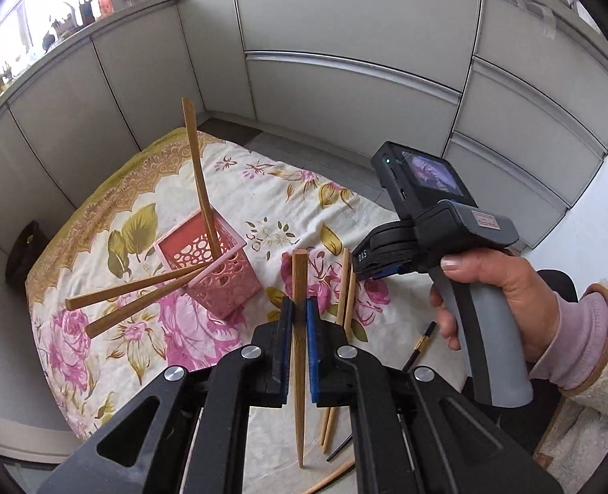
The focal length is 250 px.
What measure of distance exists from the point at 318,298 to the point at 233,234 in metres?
0.128

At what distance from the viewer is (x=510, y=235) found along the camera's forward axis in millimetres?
132

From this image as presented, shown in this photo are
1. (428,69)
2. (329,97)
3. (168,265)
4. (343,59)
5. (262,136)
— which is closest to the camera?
(168,265)

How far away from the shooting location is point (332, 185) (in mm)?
386

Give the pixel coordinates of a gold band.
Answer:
[419,343]

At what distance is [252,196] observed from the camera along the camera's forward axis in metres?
0.388

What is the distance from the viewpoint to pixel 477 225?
12.1 centimetres

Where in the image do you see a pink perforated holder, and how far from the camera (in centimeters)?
(215, 271), 21.8 centimeters

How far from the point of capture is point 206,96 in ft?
3.223

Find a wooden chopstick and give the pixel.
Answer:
(299, 367)

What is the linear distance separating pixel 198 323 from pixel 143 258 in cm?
15.9

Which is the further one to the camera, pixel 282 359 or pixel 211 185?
pixel 211 185

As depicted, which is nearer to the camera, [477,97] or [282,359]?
[282,359]

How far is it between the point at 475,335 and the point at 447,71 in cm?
58.7

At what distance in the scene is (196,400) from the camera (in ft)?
0.214

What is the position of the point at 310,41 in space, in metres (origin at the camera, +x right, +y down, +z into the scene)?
(0.020, -0.594, 0.530)

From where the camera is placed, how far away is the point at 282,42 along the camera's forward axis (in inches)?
22.55

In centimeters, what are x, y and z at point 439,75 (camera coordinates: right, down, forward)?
(32.5, -40.6, 41.7)

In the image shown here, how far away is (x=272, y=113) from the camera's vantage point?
86.2cm

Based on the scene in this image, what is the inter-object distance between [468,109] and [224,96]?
96.8 centimetres
